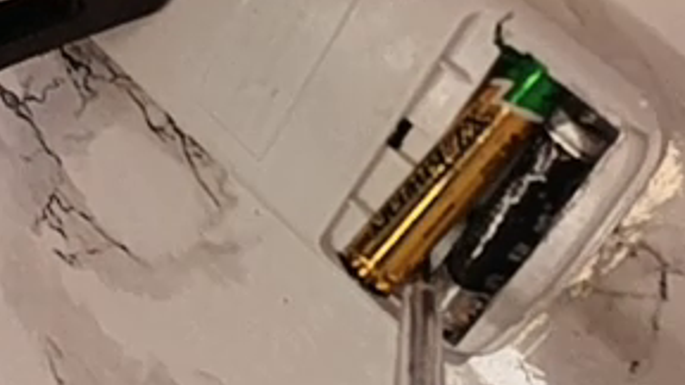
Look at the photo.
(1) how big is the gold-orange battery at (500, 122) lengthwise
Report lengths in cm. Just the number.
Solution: 4.3
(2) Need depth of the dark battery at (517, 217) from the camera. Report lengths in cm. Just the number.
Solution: 12.1
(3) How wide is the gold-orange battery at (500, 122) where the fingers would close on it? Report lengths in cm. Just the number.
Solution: 1.0
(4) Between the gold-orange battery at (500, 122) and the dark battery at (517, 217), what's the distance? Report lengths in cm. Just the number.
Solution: 1.4
